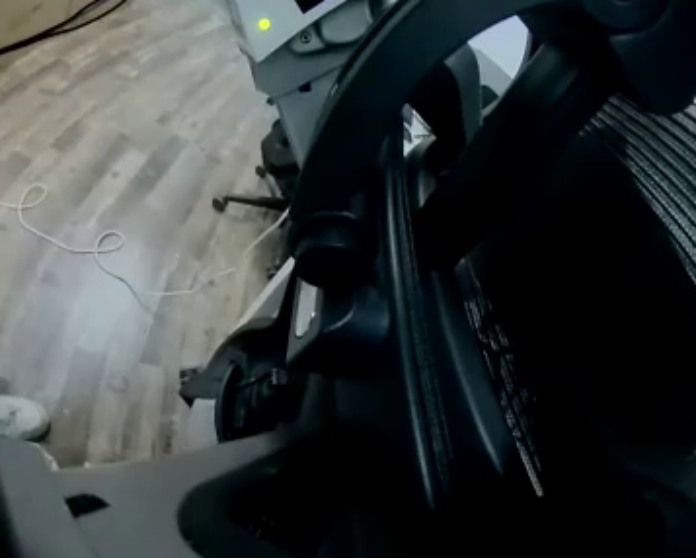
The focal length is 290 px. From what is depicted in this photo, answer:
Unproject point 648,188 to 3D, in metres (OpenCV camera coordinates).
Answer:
(0.486, -0.164, 0.314)

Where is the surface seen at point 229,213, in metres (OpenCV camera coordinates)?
(-0.563, -0.300, 1.407)

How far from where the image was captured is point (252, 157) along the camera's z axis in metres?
1.70

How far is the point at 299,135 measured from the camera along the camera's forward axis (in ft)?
0.56

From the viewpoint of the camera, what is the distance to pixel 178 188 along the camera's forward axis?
4.239ft

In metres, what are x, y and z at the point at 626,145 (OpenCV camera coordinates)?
(0.476, -0.255, 0.344)

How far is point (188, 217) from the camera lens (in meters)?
1.26

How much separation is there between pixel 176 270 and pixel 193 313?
0.588 ft

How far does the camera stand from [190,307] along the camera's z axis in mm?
1088

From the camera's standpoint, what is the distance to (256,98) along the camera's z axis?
1.99 meters

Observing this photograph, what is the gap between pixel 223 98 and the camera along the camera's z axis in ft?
5.79

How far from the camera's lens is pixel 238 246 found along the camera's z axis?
1356 millimetres

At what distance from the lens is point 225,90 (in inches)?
71.36
